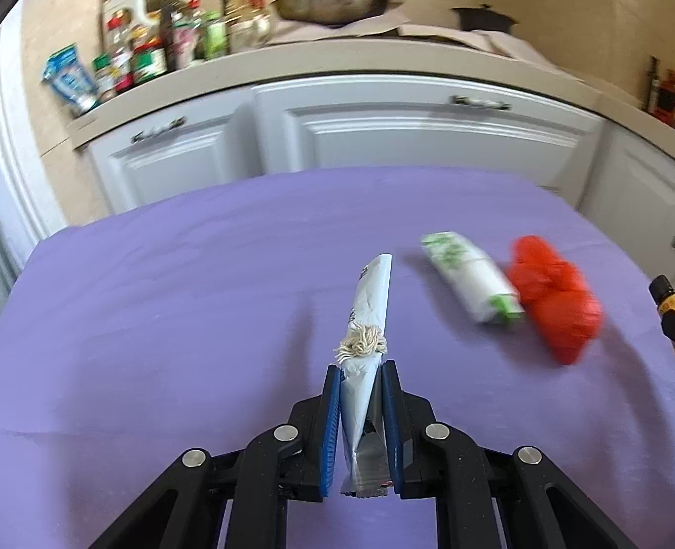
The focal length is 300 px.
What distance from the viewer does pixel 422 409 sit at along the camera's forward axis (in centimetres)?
8.6

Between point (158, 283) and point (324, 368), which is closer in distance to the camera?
point (324, 368)

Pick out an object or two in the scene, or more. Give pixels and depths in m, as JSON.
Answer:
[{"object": "desk", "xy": [159, 314], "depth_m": 0.193}, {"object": "pale blue foil sachet", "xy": [370, 314], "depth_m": 0.129}]

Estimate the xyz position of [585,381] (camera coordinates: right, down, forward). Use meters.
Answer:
(0.150, 0.062, 0.129)

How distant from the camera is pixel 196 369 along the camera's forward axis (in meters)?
0.160

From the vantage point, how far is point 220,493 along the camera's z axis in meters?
0.060

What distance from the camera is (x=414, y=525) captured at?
0.093 meters

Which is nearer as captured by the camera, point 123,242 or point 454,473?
point 454,473

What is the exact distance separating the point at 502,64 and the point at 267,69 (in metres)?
0.431

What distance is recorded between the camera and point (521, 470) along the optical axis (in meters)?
0.052

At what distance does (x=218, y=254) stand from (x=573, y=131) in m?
0.731

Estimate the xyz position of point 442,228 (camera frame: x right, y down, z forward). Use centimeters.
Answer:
(9.0, -4.1, 24.8)

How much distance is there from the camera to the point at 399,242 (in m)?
0.235

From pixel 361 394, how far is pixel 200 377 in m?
0.105

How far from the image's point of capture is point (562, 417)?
0.384ft

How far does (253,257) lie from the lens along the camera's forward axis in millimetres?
232

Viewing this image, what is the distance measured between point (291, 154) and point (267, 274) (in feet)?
1.145

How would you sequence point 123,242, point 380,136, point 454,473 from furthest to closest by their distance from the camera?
1. point 380,136
2. point 123,242
3. point 454,473
